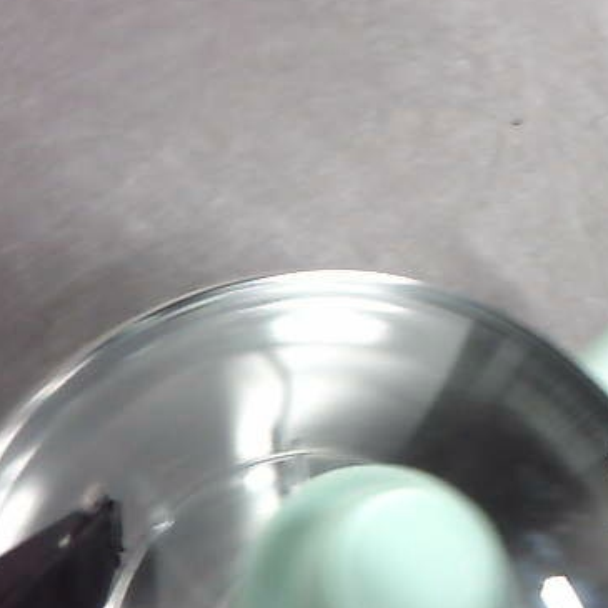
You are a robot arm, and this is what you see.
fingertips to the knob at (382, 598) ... 0.016 meters
